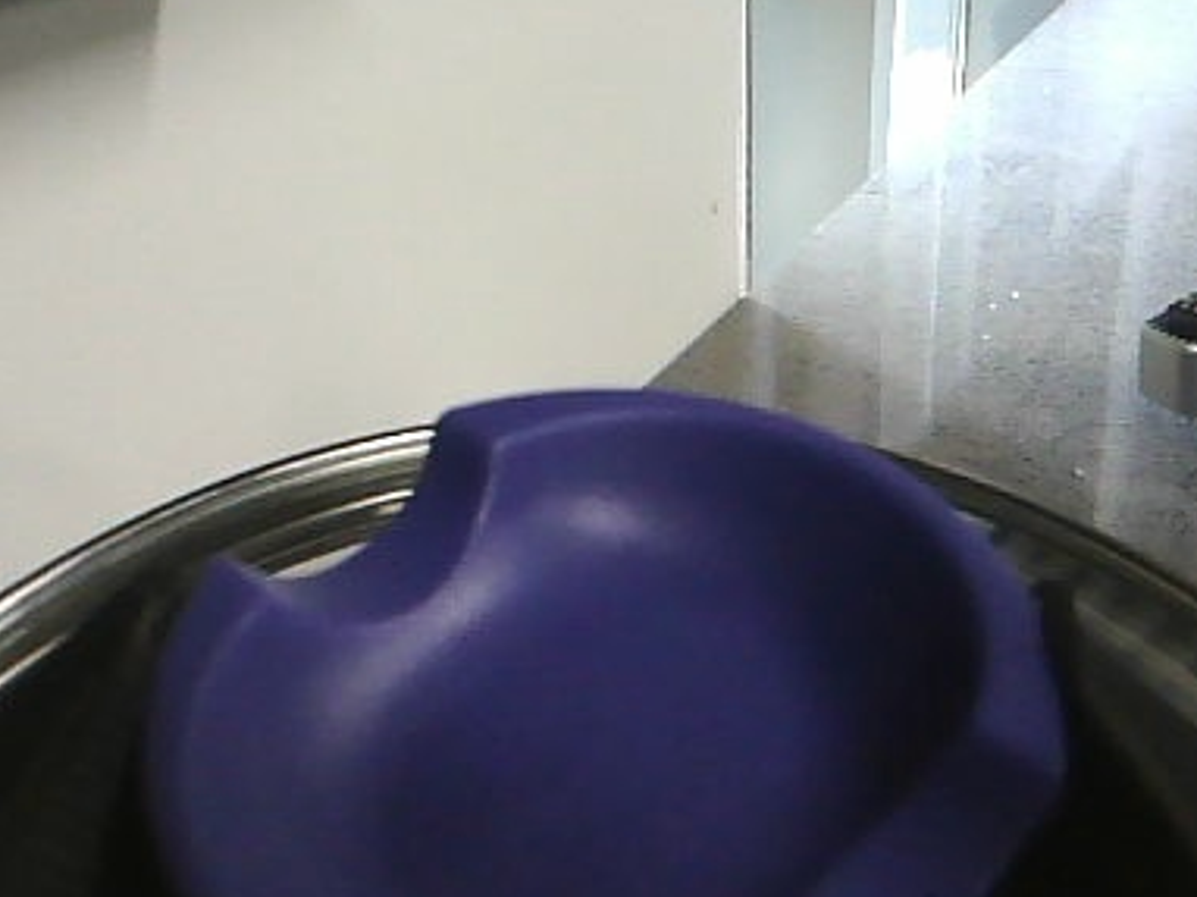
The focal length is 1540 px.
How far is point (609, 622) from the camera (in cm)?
11.4
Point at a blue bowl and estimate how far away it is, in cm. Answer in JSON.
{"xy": [659, 748], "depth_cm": 10.6}
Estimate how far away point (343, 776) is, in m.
0.10
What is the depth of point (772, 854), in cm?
9.9
